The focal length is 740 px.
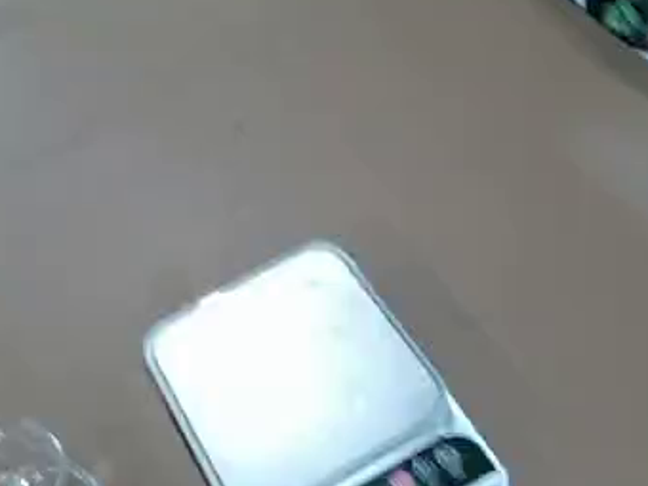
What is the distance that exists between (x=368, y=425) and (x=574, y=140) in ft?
0.935

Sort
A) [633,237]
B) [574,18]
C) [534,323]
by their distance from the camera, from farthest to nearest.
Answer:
[574,18], [633,237], [534,323]

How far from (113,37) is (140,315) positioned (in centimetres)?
31.1

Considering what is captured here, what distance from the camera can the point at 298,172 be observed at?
1.880 ft

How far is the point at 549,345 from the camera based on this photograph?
1.530 ft

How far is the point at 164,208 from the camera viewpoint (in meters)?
0.564

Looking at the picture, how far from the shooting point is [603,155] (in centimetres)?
55.4

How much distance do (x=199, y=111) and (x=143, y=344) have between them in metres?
0.242

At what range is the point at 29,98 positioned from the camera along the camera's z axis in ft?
2.157

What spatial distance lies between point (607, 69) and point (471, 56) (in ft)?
0.343

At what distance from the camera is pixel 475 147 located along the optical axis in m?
0.570

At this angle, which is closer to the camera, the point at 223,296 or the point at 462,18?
the point at 223,296

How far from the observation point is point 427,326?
482 mm

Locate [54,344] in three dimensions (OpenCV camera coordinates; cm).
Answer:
(-18.8, 7.0, 50.1)

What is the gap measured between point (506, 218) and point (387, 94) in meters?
0.152

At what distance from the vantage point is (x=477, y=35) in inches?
25.39

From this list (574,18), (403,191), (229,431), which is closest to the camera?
(229,431)

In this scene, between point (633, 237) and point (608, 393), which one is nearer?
point (608, 393)

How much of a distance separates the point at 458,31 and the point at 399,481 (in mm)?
402

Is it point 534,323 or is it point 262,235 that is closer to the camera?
point 534,323

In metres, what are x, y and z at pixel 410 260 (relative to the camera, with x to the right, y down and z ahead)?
(0.059, 0.013, 0.515)

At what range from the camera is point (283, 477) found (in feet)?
1.289

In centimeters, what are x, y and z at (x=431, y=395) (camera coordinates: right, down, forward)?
(6.1, 8.8, 41.9)
